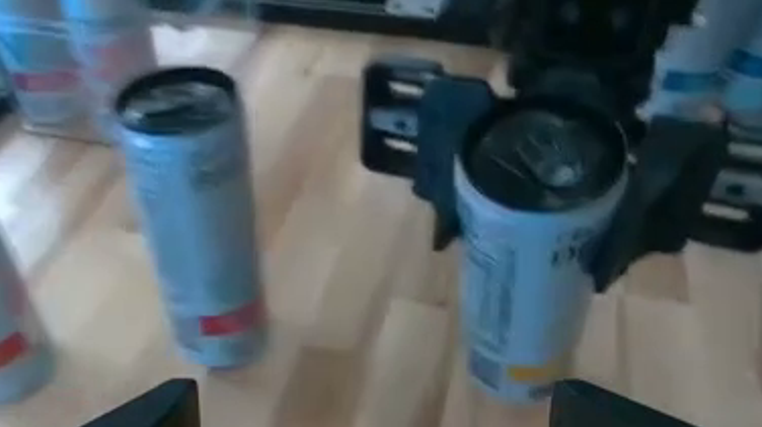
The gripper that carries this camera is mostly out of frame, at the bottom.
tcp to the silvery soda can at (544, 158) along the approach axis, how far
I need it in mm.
143

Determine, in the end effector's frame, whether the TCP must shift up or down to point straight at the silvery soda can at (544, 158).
up

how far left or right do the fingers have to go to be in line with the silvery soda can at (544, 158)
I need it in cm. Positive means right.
6.9

